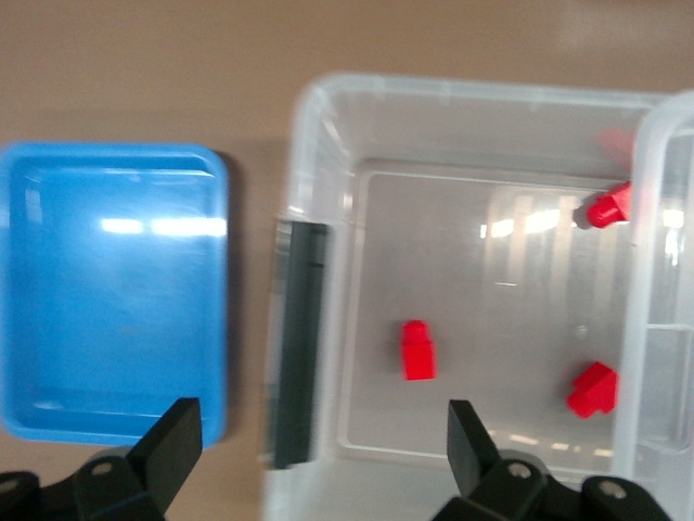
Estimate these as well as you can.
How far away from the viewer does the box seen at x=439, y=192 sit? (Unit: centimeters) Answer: That's 44.4 centimeters.
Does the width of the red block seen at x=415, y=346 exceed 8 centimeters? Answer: no
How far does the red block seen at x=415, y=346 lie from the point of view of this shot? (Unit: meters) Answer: Roughly 0.419 meters.
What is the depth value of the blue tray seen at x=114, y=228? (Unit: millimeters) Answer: Around 475 millimeters.
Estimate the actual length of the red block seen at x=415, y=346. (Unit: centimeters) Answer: 5.8 centimeters end to end.
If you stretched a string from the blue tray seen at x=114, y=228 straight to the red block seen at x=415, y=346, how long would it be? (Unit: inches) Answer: Around 14.2 inches, point to point.
